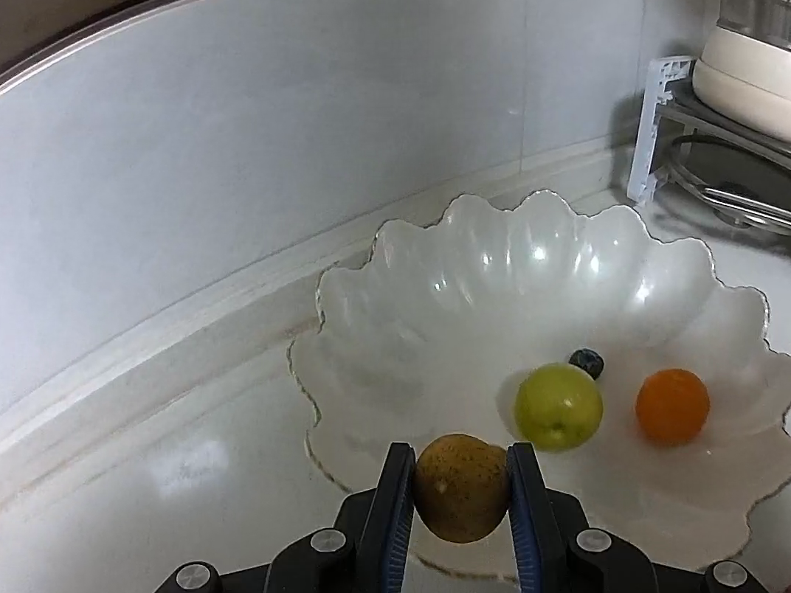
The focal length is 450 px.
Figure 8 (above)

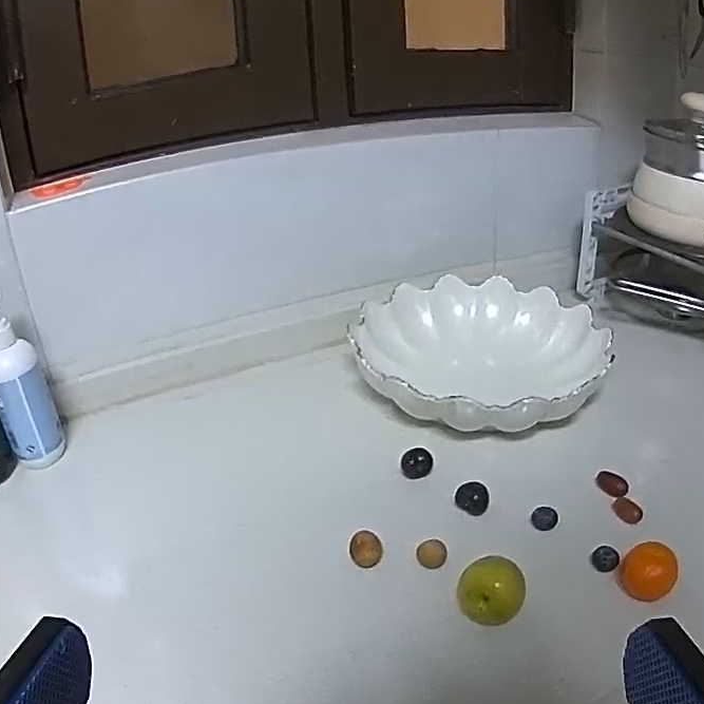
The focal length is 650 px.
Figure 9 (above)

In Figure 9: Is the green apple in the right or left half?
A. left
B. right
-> B
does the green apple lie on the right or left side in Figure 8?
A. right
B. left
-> A
